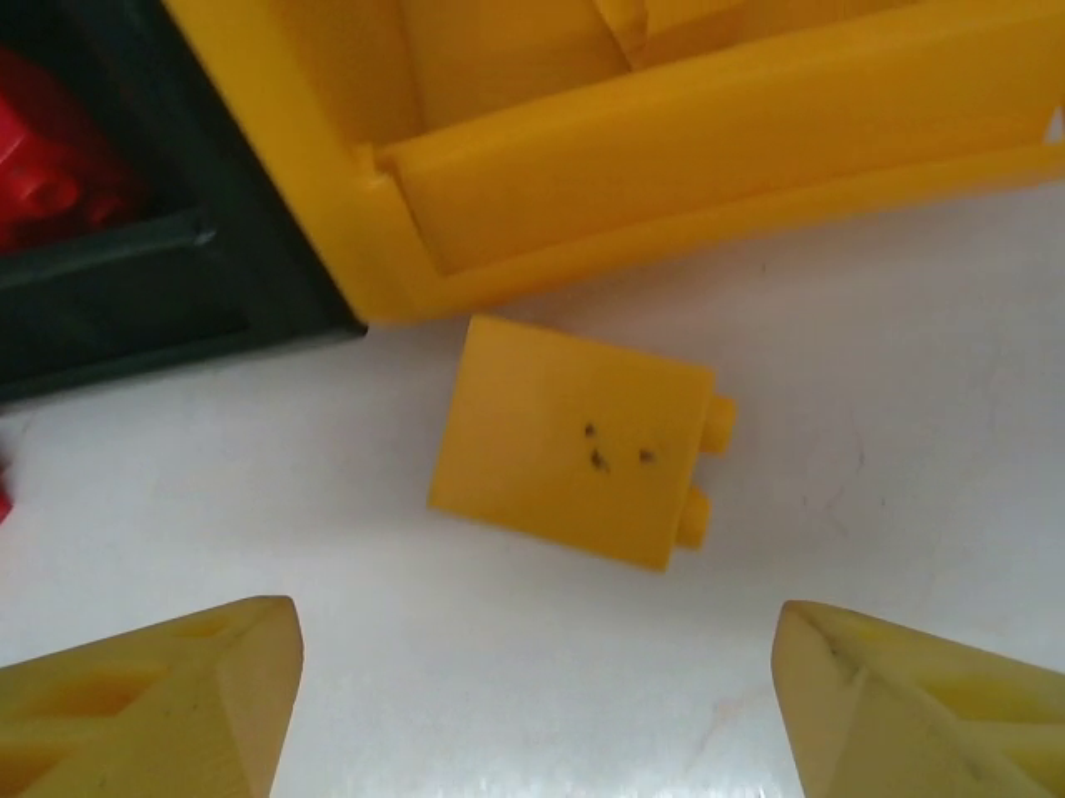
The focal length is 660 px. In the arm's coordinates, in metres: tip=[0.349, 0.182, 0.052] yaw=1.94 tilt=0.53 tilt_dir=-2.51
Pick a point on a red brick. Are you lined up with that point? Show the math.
Red brick: at (42, 167)
Where the gripper would land: (565, 575)
Error right in the picture ~ -0.091 m
Error up in the picture ~ 0.076 m
Picture right, in the arm's axes = (cos(yaw), sin(yaw)) = (cos(1.94), sin(1.94)) = (-0.361, 0.933)
Picture up, in the arm's axes = (-sin(yaw), cos(yaw)) = (-0.933, -0.361)
Move = error right * picture right + error up * picture up = -0.091 * (-0.361, 0.933) + 0.076 * (-0.933, -0.361) = (-0.038, -0.112) m
Goal = tip + move = (0.349, 0.182) + (-0.038, -0.112) = (0.311, 0.070) m
Distance to move = sqrt((-0.038)**2 + (-0.112)**2) = 0.118 m
Lined up (within 0.02 m)? 0.118 >= 0.02, so no
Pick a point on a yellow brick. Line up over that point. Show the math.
Yellow brick: at (574, 439)
Where the gripper would land: (565, 575)
Error right in the picture ~ 0.005 m
Error up in the picture ~ 0.028 m
Picture right, in the arm's axes = (cos(yaw), sin(yaw)) = (cos(1.94), sin(1.94)) = (-0.361, 0.933)
Picture up, in the arm's axes = (-sin(yaw), cos(yaw)) = (-0.933, -0.361)
Move = error right * picture right + error up * picture up = 0.005 * (-0.361, 0.933) + 0.028 * (-0.933, -0.361) = (-0.028, -0.005) m
Goal = tip + move = (0.349, 0.182) + (-0.028, -0.005) = (0.321, 0.177) m
Distance to move = sqrt((-0.028)**2 + (-0.005)**2) = 0.028 m
Already lined up (within 0.02 m)? 0.028 >= 0.02, so no
